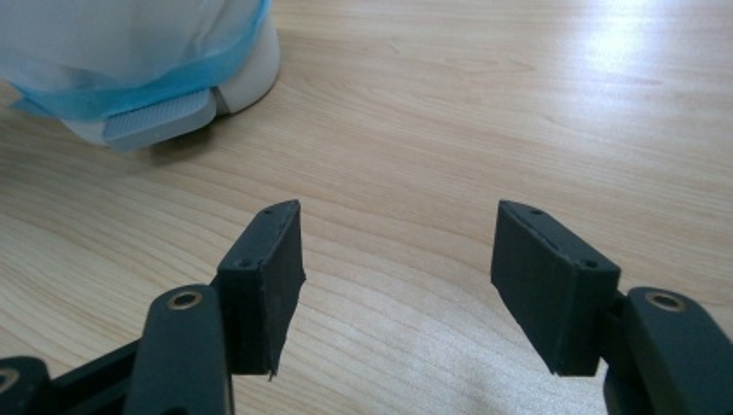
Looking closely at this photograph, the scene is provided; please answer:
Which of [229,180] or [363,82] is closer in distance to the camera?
[229,180]

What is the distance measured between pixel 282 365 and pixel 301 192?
0.305ft

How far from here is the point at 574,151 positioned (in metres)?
0.20

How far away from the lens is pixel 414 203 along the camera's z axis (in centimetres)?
19.4

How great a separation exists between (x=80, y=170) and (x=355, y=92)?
195mm

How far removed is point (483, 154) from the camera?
209 millimetres

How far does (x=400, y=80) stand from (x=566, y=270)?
0.22m

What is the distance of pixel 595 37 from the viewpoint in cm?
26.6

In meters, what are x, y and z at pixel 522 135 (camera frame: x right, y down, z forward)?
(0.090, -0.041, 0.214)

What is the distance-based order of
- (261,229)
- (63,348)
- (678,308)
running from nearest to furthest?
(678,308)
(261,229)
(63,348)

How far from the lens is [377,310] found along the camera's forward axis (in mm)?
160

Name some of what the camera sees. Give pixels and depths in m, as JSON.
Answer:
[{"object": "foot pedal", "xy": [158, 125], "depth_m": 0.221}]

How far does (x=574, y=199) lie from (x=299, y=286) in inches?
5.79

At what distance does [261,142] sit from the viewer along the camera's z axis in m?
0.24

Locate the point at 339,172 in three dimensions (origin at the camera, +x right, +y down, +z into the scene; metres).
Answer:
(-0.015, -0.020, 0.216)

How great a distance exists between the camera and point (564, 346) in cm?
7.4

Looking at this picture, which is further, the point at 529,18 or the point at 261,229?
the point at 529,18

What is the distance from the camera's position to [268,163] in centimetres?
23.0
